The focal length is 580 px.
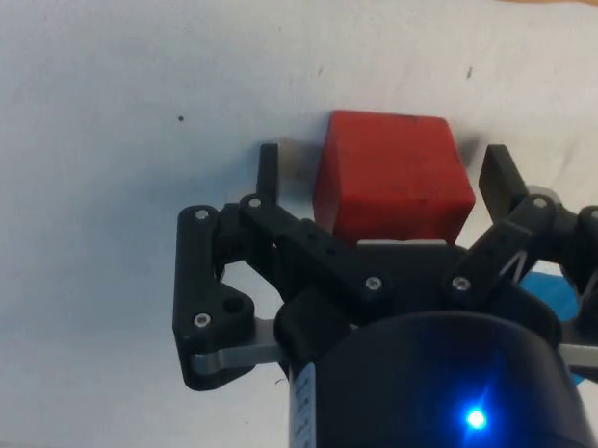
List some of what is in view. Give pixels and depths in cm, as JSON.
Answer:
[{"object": "red block", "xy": [390, 186], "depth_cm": 20.8}]

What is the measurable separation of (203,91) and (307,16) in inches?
1.95

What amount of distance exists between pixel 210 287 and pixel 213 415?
0.306 m

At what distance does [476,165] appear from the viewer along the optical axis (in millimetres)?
263

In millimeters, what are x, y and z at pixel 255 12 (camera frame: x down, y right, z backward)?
(-74, -15, -206)

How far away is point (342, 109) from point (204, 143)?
0.059 m

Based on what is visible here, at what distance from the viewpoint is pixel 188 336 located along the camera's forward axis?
14.1cm

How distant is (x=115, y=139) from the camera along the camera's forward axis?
0.795 ft

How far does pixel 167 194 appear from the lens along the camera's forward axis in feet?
0.873

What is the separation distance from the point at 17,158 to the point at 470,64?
186 millimetres

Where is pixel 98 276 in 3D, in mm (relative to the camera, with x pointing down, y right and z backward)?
(27, -104, -306)

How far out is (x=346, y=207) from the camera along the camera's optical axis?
205 mm

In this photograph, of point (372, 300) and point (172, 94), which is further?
point (172, 94)

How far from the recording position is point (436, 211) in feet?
0.685

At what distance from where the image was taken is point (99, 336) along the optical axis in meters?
0.346

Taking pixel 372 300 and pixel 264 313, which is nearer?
pixel 372 300

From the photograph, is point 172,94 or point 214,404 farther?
point 214,404

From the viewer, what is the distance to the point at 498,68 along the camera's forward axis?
0.228 metres
